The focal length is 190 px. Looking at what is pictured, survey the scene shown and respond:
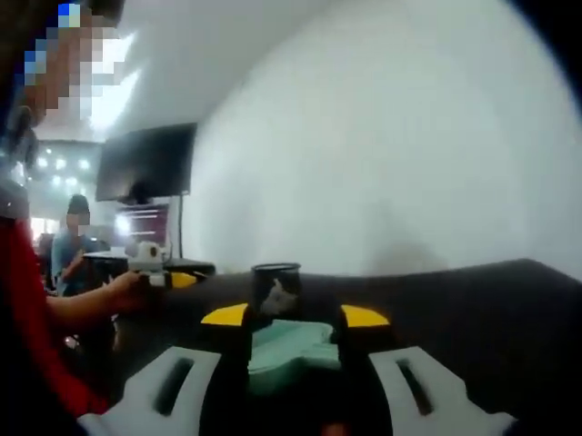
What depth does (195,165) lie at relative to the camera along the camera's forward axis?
79.11 inches

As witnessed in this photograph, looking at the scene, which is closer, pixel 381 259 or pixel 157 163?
pixel 381 259

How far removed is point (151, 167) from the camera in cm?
71.9

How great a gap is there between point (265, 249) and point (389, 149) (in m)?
0.771

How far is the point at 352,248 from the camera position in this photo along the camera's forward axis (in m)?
0.674

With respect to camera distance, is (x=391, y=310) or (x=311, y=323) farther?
(x=391, y=310)

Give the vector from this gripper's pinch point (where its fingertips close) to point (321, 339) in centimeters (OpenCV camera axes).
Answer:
(1.7, 6.8, 4.0)

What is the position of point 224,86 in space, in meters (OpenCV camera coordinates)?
(-0.640, -1.223, 1.388)

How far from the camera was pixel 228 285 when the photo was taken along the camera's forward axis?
24.36 inches

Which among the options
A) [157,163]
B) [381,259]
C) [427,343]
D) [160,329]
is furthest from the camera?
[157,163]

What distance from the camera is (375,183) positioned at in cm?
61.6

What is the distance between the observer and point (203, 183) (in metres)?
1.764

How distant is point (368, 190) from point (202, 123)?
207.2 centimetres

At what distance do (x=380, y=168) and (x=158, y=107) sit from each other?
1995 mm

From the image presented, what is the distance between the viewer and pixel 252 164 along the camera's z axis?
3.733 ft

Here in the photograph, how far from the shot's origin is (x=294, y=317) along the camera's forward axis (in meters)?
0.307

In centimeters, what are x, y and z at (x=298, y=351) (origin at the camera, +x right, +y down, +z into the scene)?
(0.5, 12.1, 14.4)

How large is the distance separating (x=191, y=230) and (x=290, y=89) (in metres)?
1.843

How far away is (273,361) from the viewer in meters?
0.129

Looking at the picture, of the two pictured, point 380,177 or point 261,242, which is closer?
point 380,177

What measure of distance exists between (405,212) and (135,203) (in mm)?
1199

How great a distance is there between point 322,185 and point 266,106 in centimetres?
71.1

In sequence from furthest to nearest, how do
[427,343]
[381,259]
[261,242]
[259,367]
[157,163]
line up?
[261,242]
[157,163]
[381,259]
[427,343]
[259,367]

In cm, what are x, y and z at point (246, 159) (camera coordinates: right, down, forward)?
(-30.1, -38.6, 118.1)

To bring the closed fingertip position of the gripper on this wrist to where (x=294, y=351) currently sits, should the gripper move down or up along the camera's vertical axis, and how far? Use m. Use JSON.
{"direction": "down", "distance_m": 0.067}

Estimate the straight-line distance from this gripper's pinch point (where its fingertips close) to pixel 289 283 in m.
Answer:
0.187

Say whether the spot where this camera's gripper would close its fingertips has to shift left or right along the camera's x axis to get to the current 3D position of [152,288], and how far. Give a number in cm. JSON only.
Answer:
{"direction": "left", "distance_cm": 27.8}
